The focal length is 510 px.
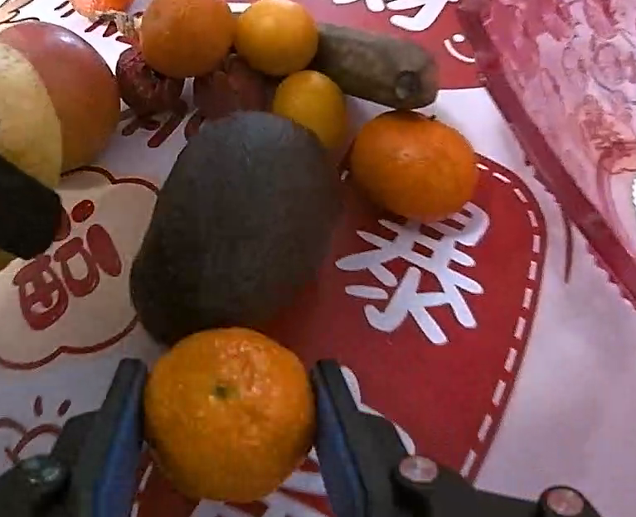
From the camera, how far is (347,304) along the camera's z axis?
0.570 feet

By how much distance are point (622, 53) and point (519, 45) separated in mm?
99

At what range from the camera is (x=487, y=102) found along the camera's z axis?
0.786 ft

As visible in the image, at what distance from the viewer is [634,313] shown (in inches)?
7.17

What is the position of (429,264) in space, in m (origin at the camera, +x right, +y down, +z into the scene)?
(0.041, 0.002, 0.186)

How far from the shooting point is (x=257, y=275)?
0.131 meters

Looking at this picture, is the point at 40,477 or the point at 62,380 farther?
the point at 62,380

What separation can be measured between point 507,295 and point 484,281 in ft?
0.035

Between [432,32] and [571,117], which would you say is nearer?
[571,117]

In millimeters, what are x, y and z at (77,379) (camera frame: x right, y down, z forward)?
(-77, 41, 150)

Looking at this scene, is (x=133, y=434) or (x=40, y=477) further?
(x=133, y=434)

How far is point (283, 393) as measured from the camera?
0.099 meters

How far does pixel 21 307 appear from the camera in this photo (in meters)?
0.160

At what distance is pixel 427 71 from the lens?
155 millimetres

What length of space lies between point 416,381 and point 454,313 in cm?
3.0

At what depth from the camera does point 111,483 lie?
7.4cm

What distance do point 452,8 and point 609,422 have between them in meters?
0.254
